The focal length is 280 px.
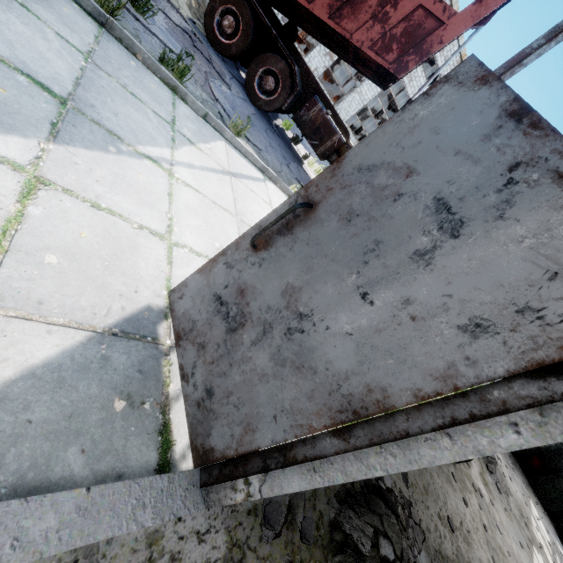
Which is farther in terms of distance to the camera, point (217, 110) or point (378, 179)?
point (217, 110)

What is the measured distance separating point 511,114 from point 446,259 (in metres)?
0.58

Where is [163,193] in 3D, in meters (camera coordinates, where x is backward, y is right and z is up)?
(-2.83, -1.19, 0.89)

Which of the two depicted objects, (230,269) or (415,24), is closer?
(230,269)

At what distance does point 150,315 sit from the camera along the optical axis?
2.03 metres

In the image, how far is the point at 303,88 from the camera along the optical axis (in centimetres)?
786

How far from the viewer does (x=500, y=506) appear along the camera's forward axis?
7.14 meters

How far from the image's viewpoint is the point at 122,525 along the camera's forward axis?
4.17ft

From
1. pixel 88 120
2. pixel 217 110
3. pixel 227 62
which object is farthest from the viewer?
pixel 227 62

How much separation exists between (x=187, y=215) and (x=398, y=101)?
4551 centimetres

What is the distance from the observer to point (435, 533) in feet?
11.9

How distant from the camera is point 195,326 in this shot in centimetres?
186

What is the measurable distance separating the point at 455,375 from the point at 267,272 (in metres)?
0.99

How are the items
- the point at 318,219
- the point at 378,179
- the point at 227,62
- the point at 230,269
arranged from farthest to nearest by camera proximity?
the point at 227,62
the point at 230,269
the point at 318,219
the point at 378,179

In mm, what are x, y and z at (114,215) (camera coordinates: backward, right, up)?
(-2221, -1315, 524)

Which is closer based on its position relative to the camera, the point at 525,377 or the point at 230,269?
the point at 525,377

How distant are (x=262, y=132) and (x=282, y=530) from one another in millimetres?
7693

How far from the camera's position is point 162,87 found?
3.98 m

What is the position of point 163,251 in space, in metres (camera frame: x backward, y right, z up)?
(-2.44, -1.03, 0.26)

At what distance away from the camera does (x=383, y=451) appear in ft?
3.71

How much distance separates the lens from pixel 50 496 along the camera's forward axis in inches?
44.9

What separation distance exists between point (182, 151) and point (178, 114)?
84 centimetres

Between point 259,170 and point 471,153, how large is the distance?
193 inches
